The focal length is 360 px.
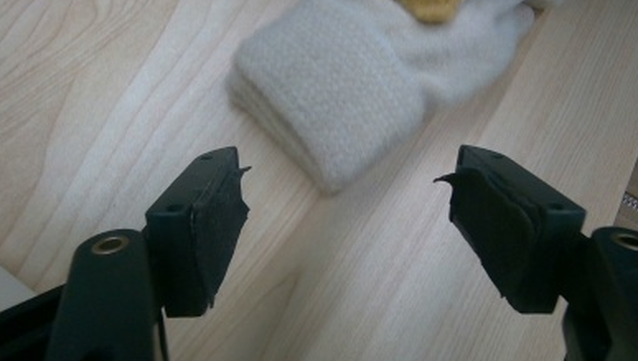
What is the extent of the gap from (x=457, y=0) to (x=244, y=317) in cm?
15.4

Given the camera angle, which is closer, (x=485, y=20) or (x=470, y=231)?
(x=470, y=231)

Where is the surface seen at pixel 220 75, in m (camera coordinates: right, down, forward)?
(-0.048, -0.052, 0.175)

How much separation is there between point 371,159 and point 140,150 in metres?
0.102

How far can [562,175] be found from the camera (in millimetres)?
187

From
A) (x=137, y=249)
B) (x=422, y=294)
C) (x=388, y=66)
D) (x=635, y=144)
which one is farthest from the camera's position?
(x=635, y=144)

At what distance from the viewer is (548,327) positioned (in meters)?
0.166

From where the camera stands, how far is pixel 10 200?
148mm

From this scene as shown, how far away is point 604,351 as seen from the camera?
0.194 ft

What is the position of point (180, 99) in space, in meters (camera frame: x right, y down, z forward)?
(-0.065, -0.038, 0.169)

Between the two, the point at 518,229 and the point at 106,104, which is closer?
the point at 518,229

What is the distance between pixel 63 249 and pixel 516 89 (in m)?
0.234

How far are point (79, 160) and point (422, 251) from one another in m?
0.158

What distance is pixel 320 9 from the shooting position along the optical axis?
14.3cm

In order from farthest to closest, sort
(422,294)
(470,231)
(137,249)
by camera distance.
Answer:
(422,294) > (470,231) > (137,249)

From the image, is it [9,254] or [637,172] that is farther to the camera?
[637,172]

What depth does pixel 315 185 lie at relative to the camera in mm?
167

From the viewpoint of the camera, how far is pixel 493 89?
0.638 ft

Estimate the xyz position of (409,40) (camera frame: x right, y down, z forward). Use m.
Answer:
(0.036, -0.056, 0.141)

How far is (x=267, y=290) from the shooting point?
15.3cm

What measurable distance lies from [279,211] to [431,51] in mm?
93

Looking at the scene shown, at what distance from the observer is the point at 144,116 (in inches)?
6.48

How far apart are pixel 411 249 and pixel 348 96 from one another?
78mm
